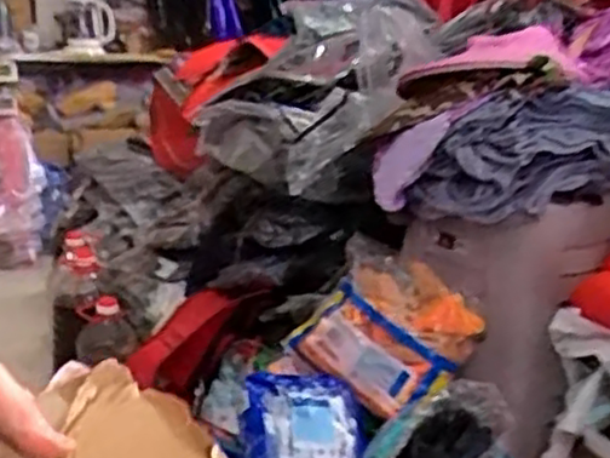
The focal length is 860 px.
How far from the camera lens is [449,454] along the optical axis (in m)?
1.203

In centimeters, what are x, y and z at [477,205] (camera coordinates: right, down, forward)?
(25.0, -3.4, 124.0)

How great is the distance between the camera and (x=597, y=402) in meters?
1.197

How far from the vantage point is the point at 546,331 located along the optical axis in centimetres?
127.5

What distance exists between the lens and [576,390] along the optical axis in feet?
4.150

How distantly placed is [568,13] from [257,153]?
62.0 cm

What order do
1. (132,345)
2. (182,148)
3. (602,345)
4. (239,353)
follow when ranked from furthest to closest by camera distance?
(182,148)
(132,345)
(239,353)
(602,345)

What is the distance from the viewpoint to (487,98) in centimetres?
122.8

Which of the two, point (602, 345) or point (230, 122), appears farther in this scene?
point (230, 122)

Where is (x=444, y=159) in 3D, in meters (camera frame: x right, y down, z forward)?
(0.207, -0.103, 1.267)

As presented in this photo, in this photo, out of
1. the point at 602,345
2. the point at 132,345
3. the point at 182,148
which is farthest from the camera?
the point at 182,148

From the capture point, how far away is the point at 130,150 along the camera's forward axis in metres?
2.404

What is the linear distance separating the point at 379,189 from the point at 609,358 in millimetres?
417

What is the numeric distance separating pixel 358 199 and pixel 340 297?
0.238 meters

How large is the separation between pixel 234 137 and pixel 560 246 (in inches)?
25.76

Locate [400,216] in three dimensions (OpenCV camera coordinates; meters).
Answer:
(0.160, -0.021, 1.444)

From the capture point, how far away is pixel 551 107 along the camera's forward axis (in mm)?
1251

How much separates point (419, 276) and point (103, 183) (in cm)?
132.9

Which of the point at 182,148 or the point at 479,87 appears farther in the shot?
the point at 182,148

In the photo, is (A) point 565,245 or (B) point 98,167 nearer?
(A) point 565,245

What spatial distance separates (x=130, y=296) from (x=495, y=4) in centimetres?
103.0

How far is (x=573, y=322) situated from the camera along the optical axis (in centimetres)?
123.4

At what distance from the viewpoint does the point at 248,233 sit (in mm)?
1759
